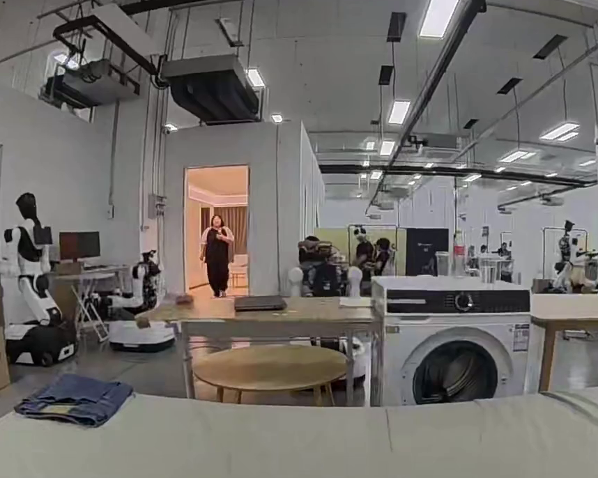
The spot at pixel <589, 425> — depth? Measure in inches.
27.0in
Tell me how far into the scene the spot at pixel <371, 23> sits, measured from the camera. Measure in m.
6.684m
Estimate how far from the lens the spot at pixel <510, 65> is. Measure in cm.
738.6cm
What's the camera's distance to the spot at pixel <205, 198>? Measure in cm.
683.9cm
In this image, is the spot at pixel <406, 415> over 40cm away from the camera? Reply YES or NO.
YES
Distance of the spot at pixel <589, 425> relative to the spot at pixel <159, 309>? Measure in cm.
164.8cm
